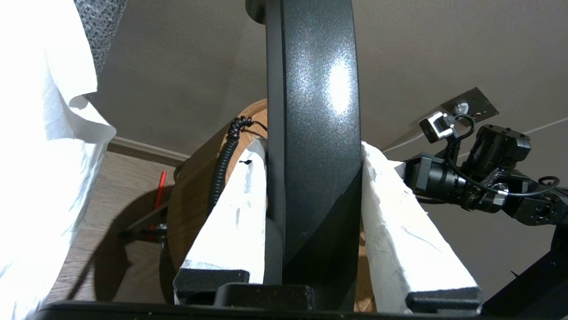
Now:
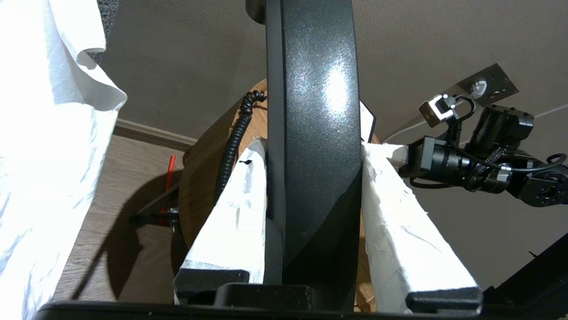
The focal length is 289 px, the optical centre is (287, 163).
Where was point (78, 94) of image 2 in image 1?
[69, 130]
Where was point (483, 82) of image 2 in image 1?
[465, 104]
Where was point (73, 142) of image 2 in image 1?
[63, 175]
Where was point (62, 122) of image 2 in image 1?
[53, 157]
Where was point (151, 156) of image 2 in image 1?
[142, 171]
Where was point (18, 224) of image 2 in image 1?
[5, 255]
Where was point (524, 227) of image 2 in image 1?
[508, 244]
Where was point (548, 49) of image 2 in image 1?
[523, 75]
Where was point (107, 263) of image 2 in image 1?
[94, 280]
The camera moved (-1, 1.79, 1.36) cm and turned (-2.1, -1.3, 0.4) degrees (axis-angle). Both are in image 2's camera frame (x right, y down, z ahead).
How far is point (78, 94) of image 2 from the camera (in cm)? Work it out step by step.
Same point in image 1: (69, 130)
Lens distortion: small
Without the rotation = (69, 130) rotated by (2.1, 1.3, -0.4) degrees = (78, 121)
Disparity in y = 121 − 94 = 27 px
Pixels from centre = 121 − 163 = -42 px
Depth = (focal length × move down − pixels from centre × move ahead) ÷ disparity = (289 × 1.79 − (-42) × 1.36) ÷ 27 = (517.31 − (-57.12)) ÷ 27 = 574.43 ÷ 27 = 21.3 cm
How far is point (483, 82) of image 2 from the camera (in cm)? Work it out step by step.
Same point in image 1: (465, 104)
Lens distortion: small
Without the rotation = (465, 104) rotated by (2.1, 1.3, -0.4) degrees = (475, 91)
Disparity in y = 91 − 82 = 9 px, too small to triangulate
Estimated depth ≈ 70.6 cm
